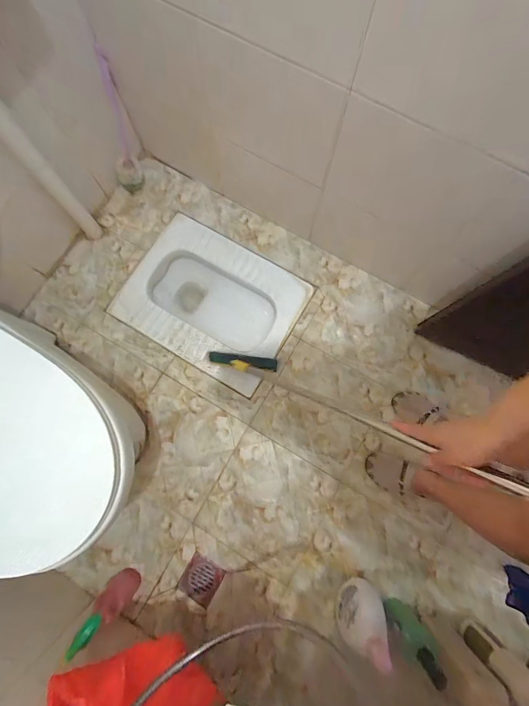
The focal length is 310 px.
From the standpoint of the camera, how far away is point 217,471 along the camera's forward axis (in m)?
0.88

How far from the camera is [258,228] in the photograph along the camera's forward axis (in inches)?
42.29

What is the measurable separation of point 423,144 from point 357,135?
130 mm

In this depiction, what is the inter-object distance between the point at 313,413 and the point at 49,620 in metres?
0.78

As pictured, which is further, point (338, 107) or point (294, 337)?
point (294, 337)

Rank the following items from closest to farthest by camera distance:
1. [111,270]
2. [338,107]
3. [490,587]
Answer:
[338,107]
[490,587]
[111,270]

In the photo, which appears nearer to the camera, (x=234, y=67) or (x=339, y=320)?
(x=234, y=67)

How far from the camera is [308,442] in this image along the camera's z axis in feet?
2.95

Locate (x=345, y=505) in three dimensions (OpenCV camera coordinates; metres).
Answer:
(0.223, 0.419, 0.868)

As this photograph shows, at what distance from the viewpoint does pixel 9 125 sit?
25.53 inches

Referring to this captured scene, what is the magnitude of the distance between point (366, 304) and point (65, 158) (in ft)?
3.26

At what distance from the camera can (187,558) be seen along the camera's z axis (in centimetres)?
83.7

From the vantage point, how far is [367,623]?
672 millimetres

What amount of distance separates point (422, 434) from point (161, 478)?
0.73 metres

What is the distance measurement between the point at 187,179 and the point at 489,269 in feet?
3.12

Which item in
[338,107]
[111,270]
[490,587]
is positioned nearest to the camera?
[338,107]

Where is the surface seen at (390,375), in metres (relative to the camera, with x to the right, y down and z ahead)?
(0.378, 0.068, 0.942)

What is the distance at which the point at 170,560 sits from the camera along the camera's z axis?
33.07 inches

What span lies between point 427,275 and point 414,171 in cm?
30.9

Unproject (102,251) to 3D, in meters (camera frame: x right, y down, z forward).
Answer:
(-0.527, -0.330, 1.025)

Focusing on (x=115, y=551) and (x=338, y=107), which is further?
(x=115, y=551)

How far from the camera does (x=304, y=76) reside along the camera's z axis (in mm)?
573

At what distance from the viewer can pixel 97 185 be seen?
1.01 metres
